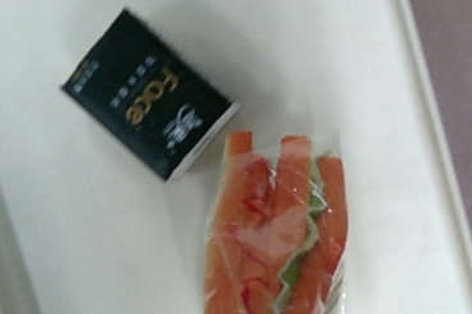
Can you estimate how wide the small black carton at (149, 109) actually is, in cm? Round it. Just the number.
5

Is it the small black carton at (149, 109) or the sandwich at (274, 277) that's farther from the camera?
small black carton

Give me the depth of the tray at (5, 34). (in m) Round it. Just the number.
0.27

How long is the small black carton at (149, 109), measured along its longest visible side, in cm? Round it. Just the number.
7

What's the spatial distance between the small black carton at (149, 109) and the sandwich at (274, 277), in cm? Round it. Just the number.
14

